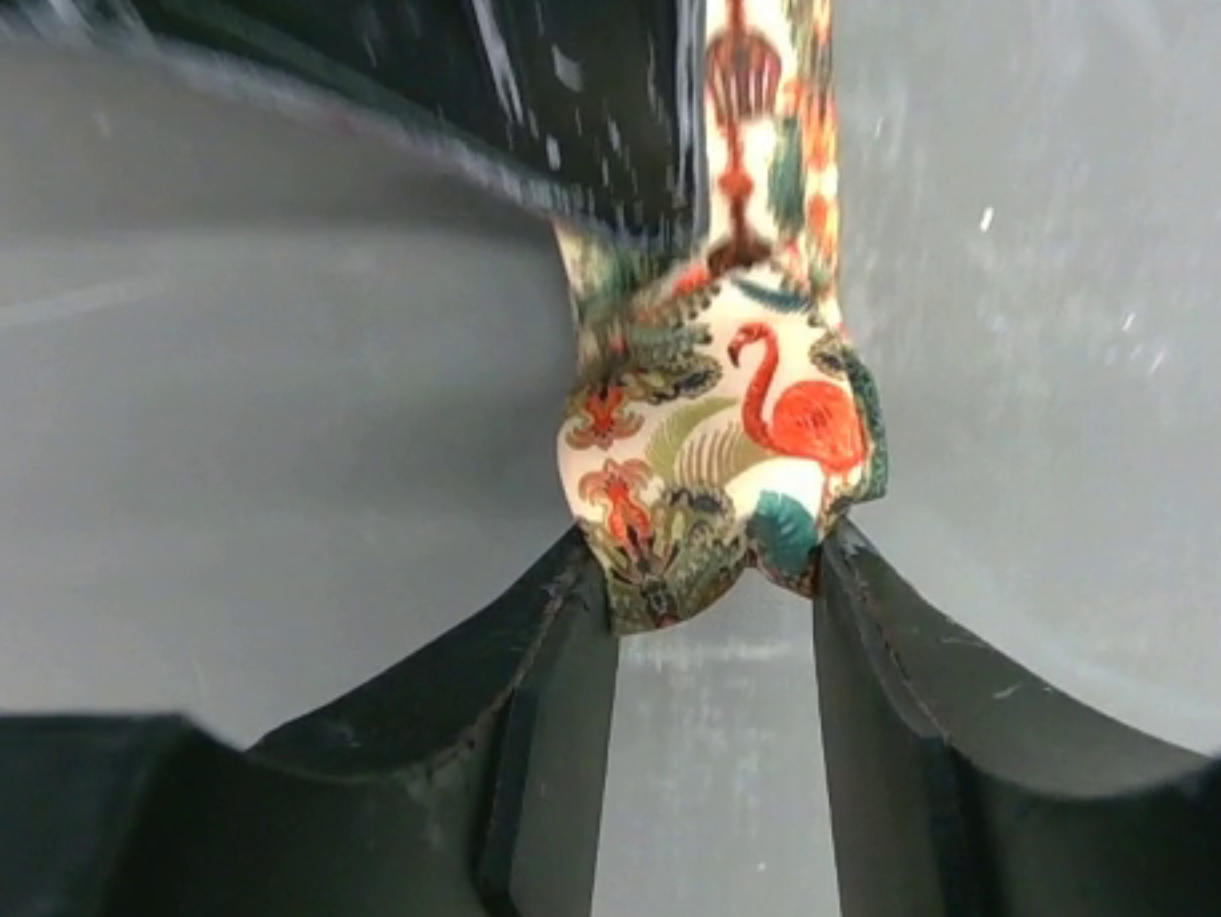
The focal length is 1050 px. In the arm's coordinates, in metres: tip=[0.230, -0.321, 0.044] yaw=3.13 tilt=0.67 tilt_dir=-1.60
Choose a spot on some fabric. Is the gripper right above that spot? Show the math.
Fabric: pixel (721, 441)
Spot straight below the gripper: (713, 543)
Gap right in the picture ~ 0.001 m
Gap up in the picture ~ 0.020 m
Picture right, in the arm's axes = (cos(yaw), sin(yaw)) = (cos(3.13), sin(3.13)) = (-1.000, 0.012)
Picture up, in the arm's axes = (-sin(yaw), cos(yaw)) = (-0.012, -1.000)
Move = gap right * picture right + gap up * picture up = 0.001 * (-1.000, 0.012) + 0.020 * (-0.012, -1.000) = (-0.001, -0.020) m
New position = tip + move = (0.230, -0.321) + (-0.001, -0.020) = (0.229, -0.341) m
Distance to move = sqrt((-0.001)**2 + (-0.020)**2) = 0.02002 m
Lined up (within 0.02 m)? 0.02002 >= 0.02, so no
